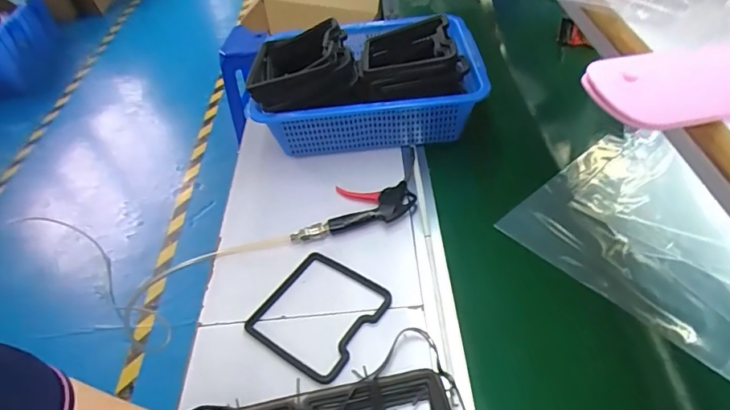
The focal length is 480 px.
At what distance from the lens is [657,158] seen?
761 millimetres

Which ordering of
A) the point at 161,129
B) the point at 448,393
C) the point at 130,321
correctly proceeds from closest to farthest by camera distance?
the point at 448,393, the point at 130,321, the point at 161,129

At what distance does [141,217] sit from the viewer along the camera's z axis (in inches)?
67.71

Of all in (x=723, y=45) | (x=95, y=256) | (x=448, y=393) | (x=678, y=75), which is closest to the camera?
(x=678, y=75)

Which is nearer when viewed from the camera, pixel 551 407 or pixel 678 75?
pixel 678 75

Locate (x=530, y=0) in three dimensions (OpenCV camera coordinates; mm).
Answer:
(437, -541, 1259)

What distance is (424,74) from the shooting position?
0.719 m

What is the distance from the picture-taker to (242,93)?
181.6 cm

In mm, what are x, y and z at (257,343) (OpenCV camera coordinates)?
(-135, 174, 599)

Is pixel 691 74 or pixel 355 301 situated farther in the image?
pixel 355 301

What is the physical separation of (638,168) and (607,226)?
139 mm

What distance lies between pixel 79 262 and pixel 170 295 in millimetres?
379

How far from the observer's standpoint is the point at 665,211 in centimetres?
68.3

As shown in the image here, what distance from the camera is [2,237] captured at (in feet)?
5.369

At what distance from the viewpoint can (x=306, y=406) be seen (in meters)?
0.525

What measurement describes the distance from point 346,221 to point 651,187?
0.467 m

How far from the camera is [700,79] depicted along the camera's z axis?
0.846ft

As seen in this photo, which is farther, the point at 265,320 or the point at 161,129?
the point at 161,129

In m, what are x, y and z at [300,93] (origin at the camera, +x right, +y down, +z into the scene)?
(-0.097, -0.167, 0.715)

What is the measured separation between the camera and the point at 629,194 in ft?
2.353

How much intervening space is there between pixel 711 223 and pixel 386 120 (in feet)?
1.575

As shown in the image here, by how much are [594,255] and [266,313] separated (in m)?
0.458

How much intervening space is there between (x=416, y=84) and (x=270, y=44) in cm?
25.5
